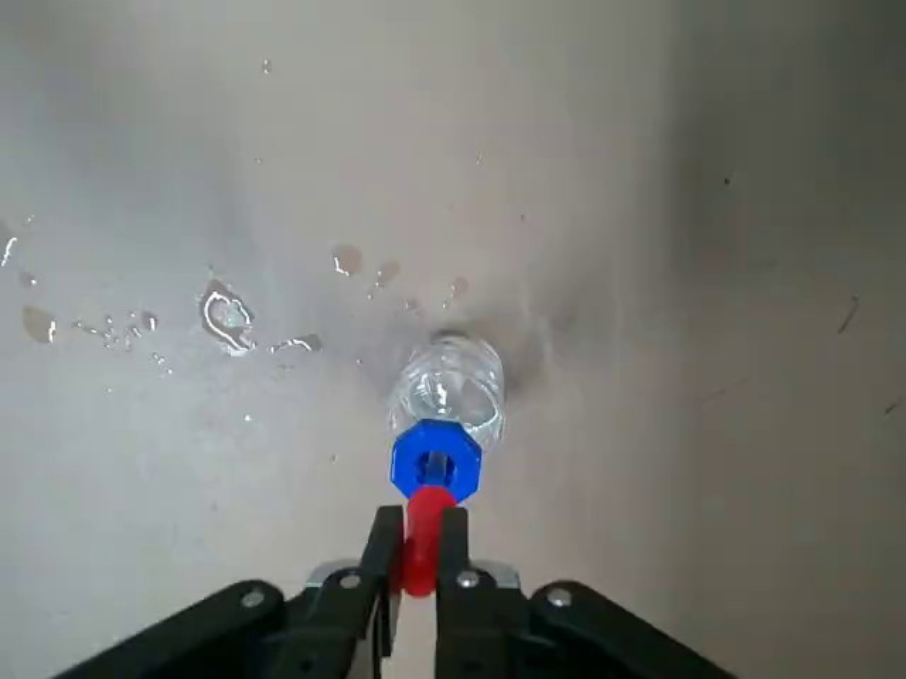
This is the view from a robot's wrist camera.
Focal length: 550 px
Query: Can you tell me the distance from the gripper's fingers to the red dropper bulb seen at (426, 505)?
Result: About 0.008 metres.
